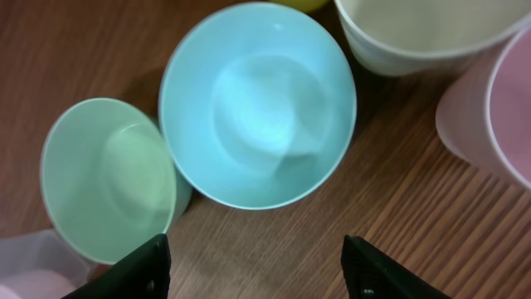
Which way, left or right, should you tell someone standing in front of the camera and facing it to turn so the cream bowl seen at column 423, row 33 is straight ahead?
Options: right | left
left

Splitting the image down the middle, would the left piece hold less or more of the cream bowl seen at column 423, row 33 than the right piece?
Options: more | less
less

